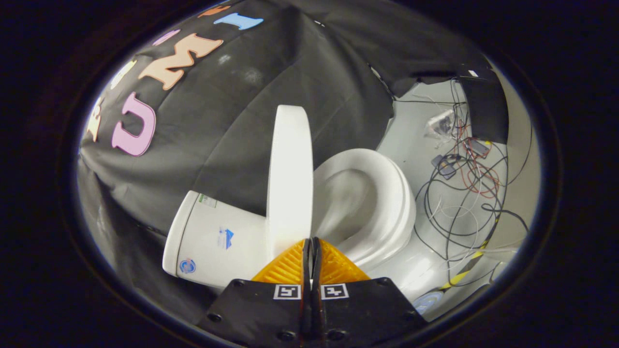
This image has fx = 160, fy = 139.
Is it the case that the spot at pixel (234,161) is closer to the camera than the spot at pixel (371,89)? Yes.
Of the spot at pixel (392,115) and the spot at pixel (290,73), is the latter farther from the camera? No.
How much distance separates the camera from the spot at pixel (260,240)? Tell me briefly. I'd estimate 19.0 inches.
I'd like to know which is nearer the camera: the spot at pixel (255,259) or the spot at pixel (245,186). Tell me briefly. Going with the spot at pixel (255,259).
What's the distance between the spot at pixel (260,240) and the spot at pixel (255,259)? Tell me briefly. They're about 3.4 inches apart.
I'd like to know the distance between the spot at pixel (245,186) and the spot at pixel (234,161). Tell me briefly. I get 5.7 inches.
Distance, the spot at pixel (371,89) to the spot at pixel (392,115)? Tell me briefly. Close to 10.5 inches.
